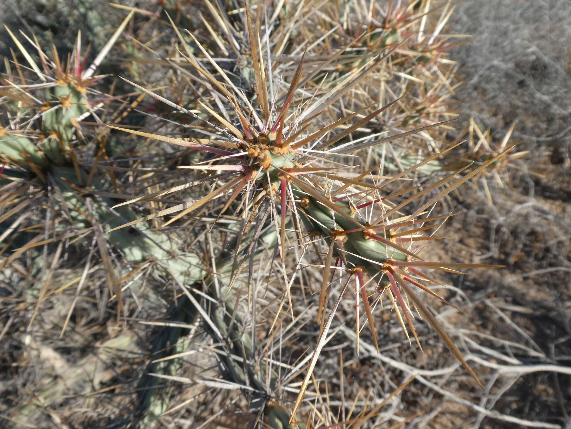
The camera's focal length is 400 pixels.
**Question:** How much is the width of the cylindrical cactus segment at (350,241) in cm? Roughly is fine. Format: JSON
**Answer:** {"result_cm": 2}

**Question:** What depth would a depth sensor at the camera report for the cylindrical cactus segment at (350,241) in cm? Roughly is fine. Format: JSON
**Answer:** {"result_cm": 16}

